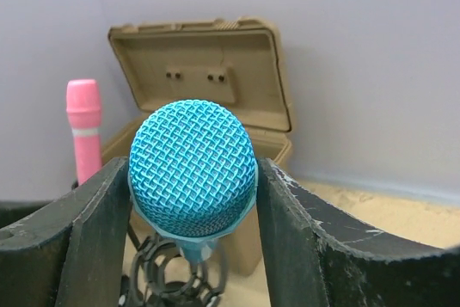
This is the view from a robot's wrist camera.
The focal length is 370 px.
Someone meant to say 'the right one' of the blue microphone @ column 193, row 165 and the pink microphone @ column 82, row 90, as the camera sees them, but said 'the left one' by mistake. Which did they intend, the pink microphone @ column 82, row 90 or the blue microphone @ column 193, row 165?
the blue microphone
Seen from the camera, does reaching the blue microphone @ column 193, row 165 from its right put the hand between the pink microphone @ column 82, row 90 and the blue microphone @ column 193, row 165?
no
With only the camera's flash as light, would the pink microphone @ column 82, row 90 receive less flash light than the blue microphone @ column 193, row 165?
yes
